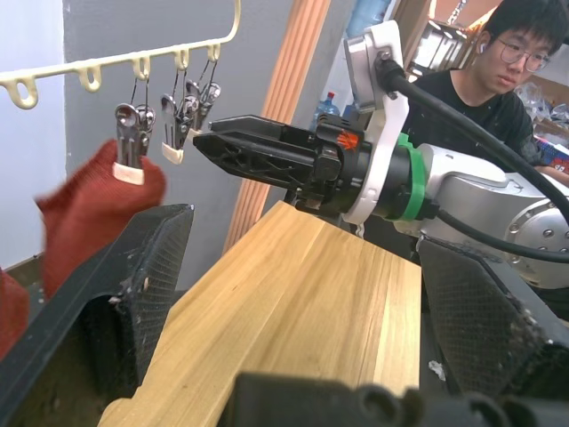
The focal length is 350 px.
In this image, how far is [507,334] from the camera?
68mm

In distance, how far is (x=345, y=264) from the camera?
0.573 meters

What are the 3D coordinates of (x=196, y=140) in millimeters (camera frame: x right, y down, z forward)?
(-48, -42, 196)

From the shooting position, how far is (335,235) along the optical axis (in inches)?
25.15

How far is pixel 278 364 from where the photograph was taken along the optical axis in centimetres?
38.9

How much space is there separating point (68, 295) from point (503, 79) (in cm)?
108.0

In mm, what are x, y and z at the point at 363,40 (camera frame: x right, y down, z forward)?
(42, -91, 181)

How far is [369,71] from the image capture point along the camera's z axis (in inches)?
7.29

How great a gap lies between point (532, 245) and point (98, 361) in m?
0.234

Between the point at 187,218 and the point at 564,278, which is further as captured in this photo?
the point at 564,278

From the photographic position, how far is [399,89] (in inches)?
6.82

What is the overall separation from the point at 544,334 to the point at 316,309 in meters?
0.435

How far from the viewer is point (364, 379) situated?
395mm

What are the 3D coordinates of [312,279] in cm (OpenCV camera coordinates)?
(4.4, 9.8, 53.1)

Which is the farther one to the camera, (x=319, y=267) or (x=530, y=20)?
(x=530, y=20)

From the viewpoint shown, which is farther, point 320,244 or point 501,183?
point 320,244

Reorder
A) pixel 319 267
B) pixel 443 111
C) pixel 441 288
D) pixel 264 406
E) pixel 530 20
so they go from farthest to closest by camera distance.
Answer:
pixel 530 20, pixel 319 267, pixel 443 111, pixel 441 288, pixel 264 406

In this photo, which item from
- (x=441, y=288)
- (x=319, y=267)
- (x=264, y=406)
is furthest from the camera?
(x=319, y=267)

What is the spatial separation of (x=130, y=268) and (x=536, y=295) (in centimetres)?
8.1

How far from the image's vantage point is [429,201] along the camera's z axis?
21.6cm

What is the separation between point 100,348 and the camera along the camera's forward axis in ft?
0.209

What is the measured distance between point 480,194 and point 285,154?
0.120 m

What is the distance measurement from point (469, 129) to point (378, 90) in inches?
2.03
